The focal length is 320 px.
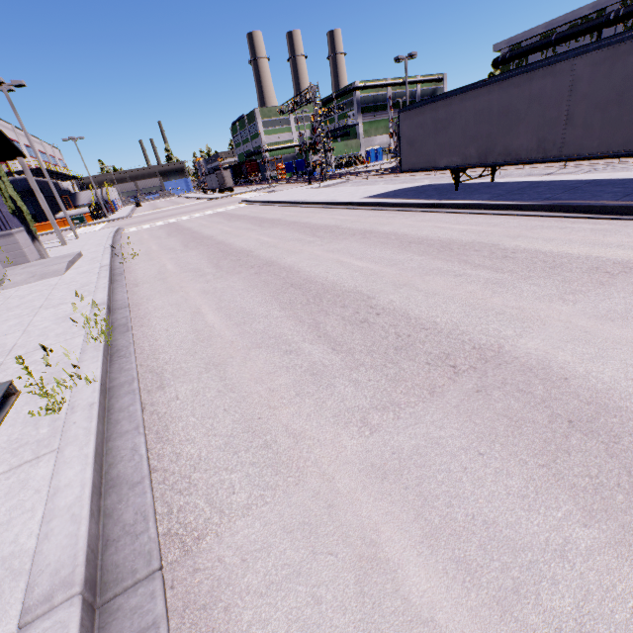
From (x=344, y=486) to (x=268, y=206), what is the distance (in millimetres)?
24213

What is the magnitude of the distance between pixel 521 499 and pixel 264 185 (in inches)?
2342

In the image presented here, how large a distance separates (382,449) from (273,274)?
6122 mm

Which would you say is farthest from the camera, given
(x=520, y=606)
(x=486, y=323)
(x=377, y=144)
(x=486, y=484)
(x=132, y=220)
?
(x=377, y=144)

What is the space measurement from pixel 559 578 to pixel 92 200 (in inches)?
3433

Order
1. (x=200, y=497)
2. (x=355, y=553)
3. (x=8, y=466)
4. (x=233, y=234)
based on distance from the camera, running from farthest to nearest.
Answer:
(x=233, y=234) → (x=8, y=466) → (x=200, y=497) → (x=355, y=553)

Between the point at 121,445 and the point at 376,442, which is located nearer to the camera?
the point at 376,442

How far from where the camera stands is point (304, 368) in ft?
13.9

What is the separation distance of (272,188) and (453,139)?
3811 cm

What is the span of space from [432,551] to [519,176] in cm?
1992

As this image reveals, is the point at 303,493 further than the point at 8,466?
No

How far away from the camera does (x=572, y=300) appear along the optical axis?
465cm

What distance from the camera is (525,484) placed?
240 centimetres

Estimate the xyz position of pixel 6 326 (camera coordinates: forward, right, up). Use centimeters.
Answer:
(724, -709, -24)

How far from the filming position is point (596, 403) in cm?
295

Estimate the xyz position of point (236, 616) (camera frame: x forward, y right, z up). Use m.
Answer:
(1.97, -0.50, -1.87)

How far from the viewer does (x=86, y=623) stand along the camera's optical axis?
1919 millimetres

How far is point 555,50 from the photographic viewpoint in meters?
32.4

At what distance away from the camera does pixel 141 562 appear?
2.29m

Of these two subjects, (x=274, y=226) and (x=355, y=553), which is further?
(x=274, y=226)

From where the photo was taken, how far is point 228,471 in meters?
2.96

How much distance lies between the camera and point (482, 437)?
2.83 metres

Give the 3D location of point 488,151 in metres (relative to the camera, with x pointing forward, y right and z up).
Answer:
(11.78, 6.39, 6.13)
